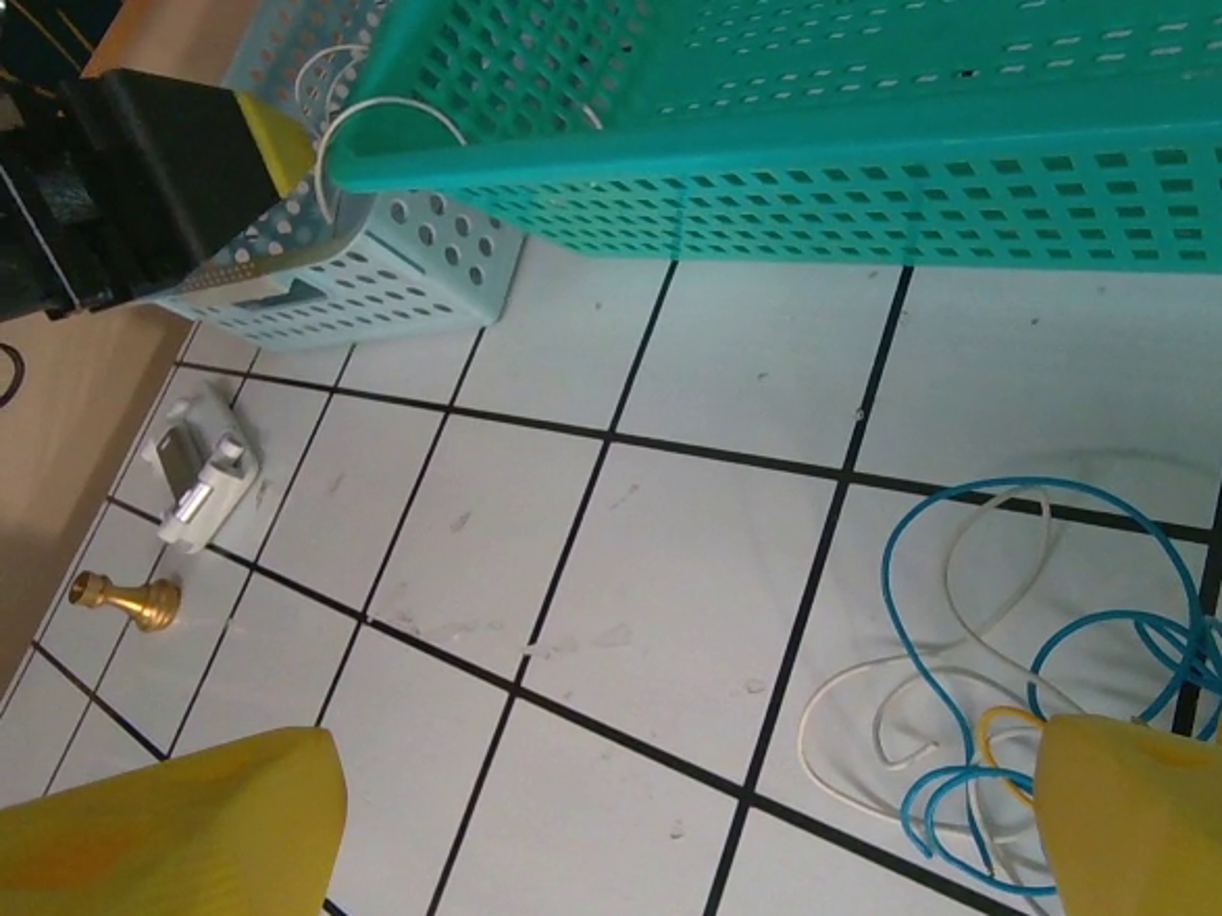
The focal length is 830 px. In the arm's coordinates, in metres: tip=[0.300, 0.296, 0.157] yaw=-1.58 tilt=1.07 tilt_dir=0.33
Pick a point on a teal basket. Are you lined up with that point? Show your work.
Teal basket: pixel (1098, 111)
Going straight down, the gripper lands at: (990, 841)
Offset right in the image ~ 0.065 m
Offset up in the image ~ 0.104 m
Image right, in the arm's axes = (cos(yaw), sin(yaw)) = (cos(-1.58), sin(-1.58)) = (-0.009, -1.000)
Image up, in the arm's axes = (-sin(yaw), cos(yaw)) = (1.000, -0.009)
Move = offset right * image right + offset up * image up = 0.065 * (-0.009, -1.000) + 0.104 * (1.000, -0.009) = (0.103, -0.066) m
Goal = tip + move = (0.300, 0.296) + (0.103, -0.066) = (0.403, 0.230) m
Length of the move = sqrt(0.103**2 + (-0.066)**2) = 0.122 m
Lined up (within 0.02 m)? 0.122 >= 0.02, so no
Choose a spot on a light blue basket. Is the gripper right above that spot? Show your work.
Light blue basket: pixel (409, 265)
Going straight down, the gripper lands at: (990, 841)
Offset right in the image ~ -0.169 m
Offset up in the image ~ 0.216 m
Image right, in the arm's axes = (cos(yaw), sin(yaw)) = (cos(-1.58), sin(-1.58)) = (-0.009, -1.000)
Image up, in the arm's axes = (-sin(yaw), cos(yaw)) = (1.000, -0.009)
Move = offset right * image right + offset up * image up = -0.169 * (-0.009, -1.000) + 0.216 * (1.000, -0.009) = (0.218, 0.167) m
Goal = tip + move = (0.300, 0.296) + (0.218, 0.167) = (0.518, 0.463) m
Length of the move = sqrt(0.218**2 + 0.167**2) = 0.275 m
Lined up (within 0.02 m)? 0.275 >= 0.02, so no
